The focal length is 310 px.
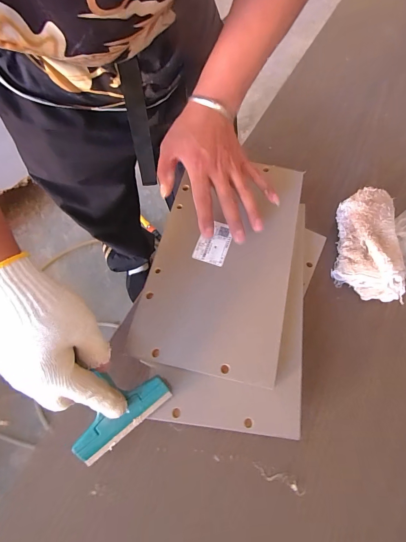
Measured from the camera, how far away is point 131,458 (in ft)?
1.201

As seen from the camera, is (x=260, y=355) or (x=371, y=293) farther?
(x=371, y=293)

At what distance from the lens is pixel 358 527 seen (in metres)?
0.339

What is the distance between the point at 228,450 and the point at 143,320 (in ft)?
0.574

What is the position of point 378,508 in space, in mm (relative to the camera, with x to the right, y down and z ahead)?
(192, 257, 343)

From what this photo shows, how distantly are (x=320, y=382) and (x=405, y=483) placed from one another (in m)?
0.132

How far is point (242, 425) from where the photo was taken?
0.347 m

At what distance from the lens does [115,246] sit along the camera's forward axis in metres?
0.806

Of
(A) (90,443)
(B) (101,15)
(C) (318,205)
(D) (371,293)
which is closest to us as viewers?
(B) (101,15)

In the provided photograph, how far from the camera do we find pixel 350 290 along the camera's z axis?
16.70 inches

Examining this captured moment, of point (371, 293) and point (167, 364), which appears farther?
point (371, 293)

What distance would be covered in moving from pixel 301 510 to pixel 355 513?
6.0 cm

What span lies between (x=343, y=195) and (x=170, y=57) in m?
0.348

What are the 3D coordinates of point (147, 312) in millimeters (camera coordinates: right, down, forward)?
(-63, 47, 374)

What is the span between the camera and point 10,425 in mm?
958

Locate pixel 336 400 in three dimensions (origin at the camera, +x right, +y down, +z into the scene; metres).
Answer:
(0.164, 0.156, 0.380)

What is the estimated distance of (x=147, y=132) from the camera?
53.4 cm

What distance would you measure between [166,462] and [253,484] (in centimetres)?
9.9

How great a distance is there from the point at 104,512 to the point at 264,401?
20.0 centimetres

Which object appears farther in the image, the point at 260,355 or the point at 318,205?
the point at 318,205

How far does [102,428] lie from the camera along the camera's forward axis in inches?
13.09

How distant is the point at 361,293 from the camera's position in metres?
0.405

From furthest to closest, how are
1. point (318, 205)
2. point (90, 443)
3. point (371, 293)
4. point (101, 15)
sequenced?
point (318, 205) → point (371, 293) → point (90, 443) → point (101, 15)
